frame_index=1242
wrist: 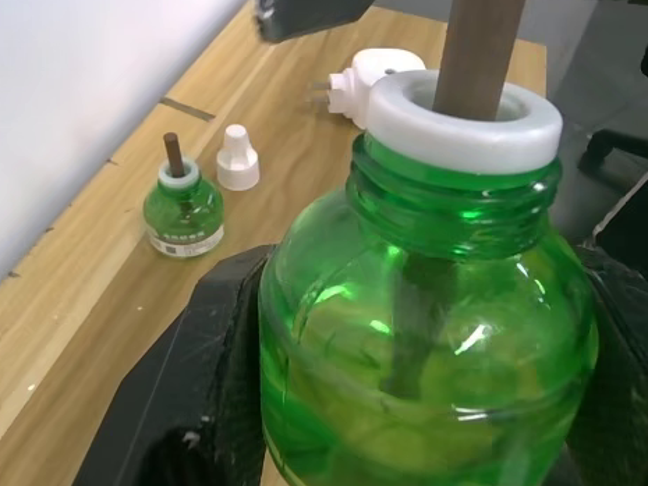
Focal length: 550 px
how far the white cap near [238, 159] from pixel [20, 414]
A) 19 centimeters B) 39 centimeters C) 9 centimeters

A) 19 centimeters

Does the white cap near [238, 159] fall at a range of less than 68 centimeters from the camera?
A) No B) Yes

B) Yes

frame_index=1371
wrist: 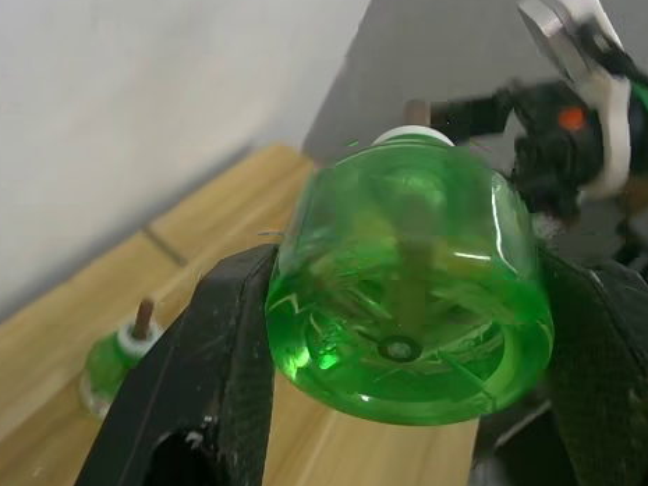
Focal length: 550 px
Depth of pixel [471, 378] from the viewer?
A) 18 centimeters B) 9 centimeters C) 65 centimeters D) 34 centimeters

B) 9 centimeters

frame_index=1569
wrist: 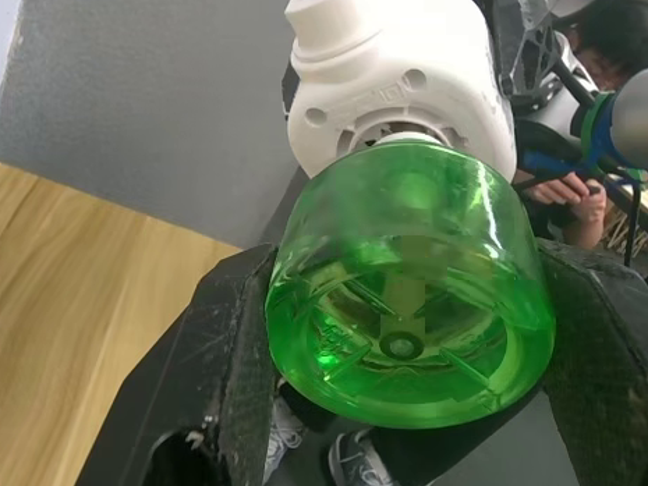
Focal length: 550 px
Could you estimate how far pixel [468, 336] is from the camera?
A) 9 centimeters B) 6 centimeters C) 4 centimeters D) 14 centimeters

A) 9 centimeters

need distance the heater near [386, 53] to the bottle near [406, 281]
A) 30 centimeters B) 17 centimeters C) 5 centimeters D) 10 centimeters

C) 5 centimeters

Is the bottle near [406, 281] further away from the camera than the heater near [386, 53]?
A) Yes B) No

B) No

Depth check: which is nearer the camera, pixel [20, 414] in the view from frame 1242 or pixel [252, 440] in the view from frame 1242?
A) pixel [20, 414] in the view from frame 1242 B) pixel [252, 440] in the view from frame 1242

B) pixel [252, 440] in the view from frame 1242

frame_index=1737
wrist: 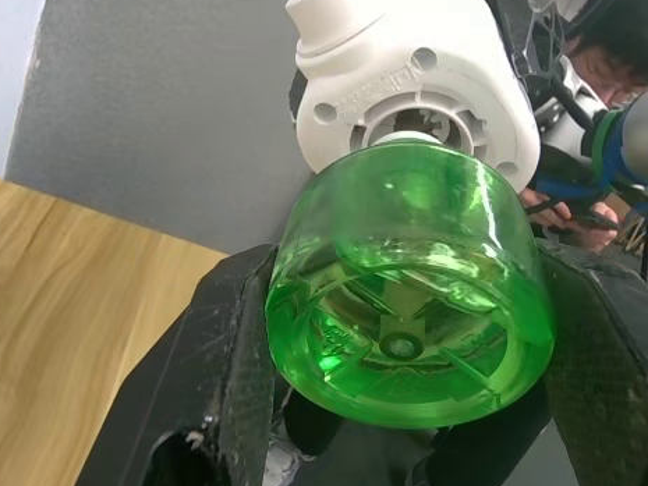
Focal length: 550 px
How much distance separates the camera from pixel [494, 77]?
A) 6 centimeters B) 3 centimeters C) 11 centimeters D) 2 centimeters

C) 11 centimeters

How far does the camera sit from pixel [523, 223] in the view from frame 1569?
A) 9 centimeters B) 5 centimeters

A) 9 centimeters

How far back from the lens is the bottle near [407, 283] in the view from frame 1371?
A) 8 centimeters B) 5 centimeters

A) 8 centimeters

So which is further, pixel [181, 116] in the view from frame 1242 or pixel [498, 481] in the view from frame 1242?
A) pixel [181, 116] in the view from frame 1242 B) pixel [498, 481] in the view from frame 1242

A) pixel [181, 116] in the view from frame 1242

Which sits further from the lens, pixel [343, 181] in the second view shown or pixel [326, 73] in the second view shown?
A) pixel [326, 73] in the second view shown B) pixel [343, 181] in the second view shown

A) pixel [326, 73] in the second view shown

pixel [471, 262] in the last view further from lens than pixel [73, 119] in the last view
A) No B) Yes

A) No

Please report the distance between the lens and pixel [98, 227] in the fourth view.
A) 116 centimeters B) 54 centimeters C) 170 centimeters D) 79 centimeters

B) 54 centimeters

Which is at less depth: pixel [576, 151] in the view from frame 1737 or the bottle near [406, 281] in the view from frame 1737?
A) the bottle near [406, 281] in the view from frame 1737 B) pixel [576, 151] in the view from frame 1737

A) the bottle near [406, 281] in the view from frame 1737

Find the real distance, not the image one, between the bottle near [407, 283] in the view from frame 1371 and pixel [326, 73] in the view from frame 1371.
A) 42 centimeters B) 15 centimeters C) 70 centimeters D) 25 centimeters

C) 70 centimeters

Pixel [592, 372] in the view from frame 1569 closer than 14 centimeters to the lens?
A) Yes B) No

A) Yes

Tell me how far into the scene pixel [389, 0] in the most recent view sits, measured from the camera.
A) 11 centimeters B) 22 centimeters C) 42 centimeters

A) 11 centimeters

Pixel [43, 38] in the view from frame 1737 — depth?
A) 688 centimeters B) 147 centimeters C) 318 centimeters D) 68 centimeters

D) 68 centimeters

